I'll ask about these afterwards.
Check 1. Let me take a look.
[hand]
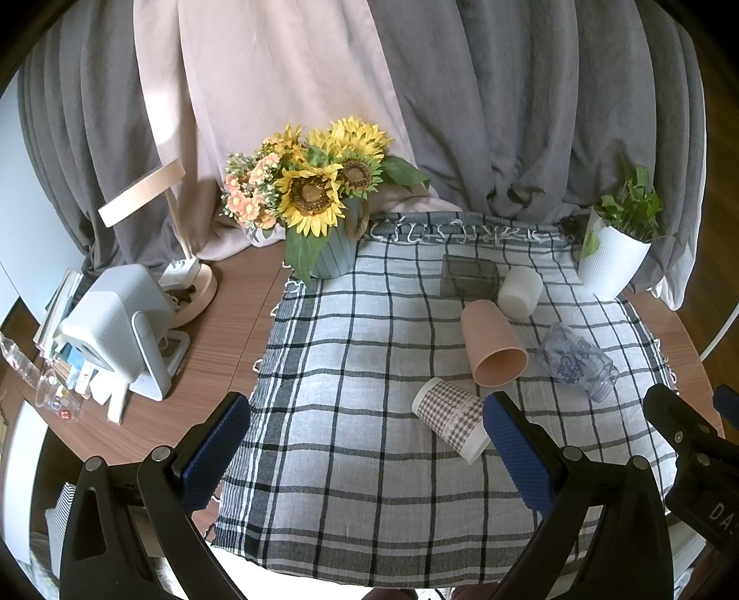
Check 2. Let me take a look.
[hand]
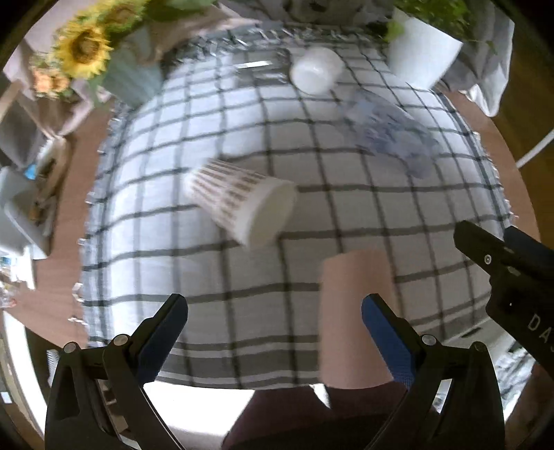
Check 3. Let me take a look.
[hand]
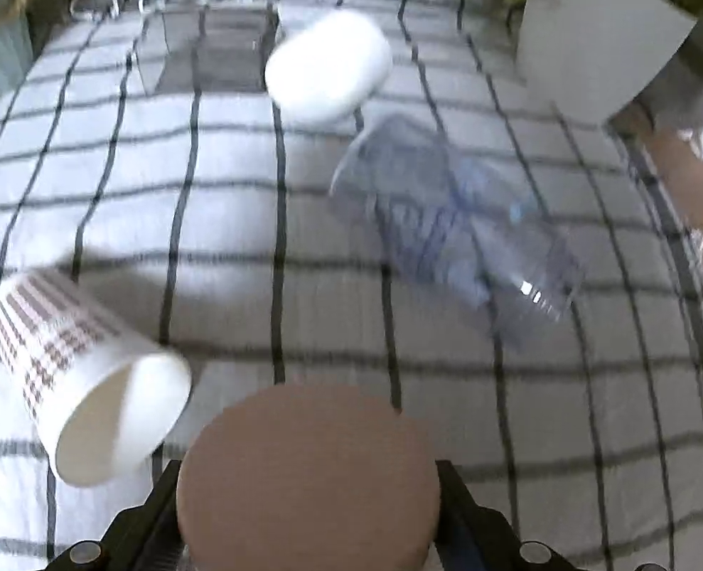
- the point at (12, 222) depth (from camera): 22.5 cm.
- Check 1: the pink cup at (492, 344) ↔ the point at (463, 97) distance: 39.0 cm.
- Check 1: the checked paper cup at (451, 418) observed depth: 26.5 cm.
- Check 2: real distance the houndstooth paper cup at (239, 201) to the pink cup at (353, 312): 12.2 cm.
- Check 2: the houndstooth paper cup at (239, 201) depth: 16.2 cm.
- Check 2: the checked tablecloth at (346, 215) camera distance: 21.8 cm.
